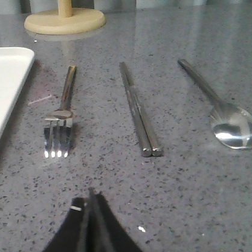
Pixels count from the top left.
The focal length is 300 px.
Operator: what's the in-plane offset to the fork @ <60, 118> from the tool tip's line
I need it in centimeters. Answer in JSON. Count right and up as positive.
Robot: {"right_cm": -2.2, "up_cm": 0.4}
Operator: How far are the gripper fingertips from the spoon @ <228, 118>, in centimeters? Answer in JSON.
Robot: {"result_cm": 18.7}
Operator: If we only count the gripper's forward direction, how far is the fork @ <60, 118> from the fingertips, in centimeters? Answer in JSON.
Robot: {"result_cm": 12.4}
